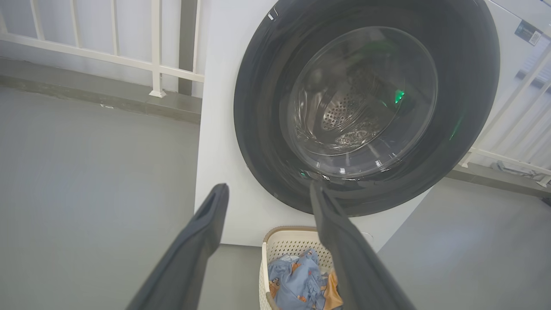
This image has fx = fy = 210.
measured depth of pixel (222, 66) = 35.0 cm
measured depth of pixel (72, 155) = 74.0 cm
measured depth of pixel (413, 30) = 33.5 cm
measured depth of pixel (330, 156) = 50.0 cm
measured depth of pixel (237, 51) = 34.0 cm
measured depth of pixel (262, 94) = 35.8 cm
